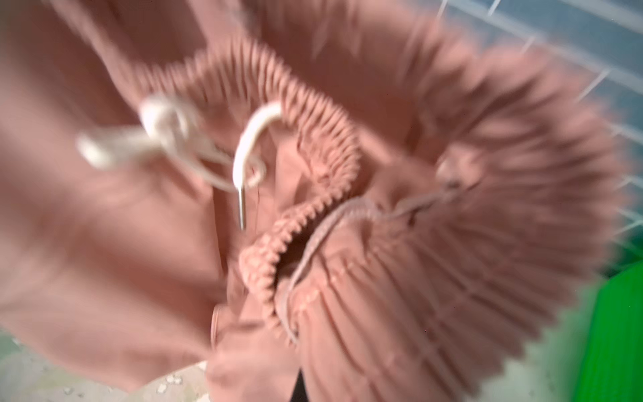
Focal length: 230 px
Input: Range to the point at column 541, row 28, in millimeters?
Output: 284 mm
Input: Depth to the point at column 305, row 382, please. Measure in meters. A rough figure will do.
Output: 0.07 m
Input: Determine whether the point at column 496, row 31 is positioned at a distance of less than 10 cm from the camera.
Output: No
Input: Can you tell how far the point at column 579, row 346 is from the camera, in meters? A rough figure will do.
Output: 0.30 m
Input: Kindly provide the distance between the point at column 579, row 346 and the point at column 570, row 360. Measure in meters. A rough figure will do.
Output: 0.03 m
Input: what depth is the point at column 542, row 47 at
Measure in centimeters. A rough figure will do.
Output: 29 cm
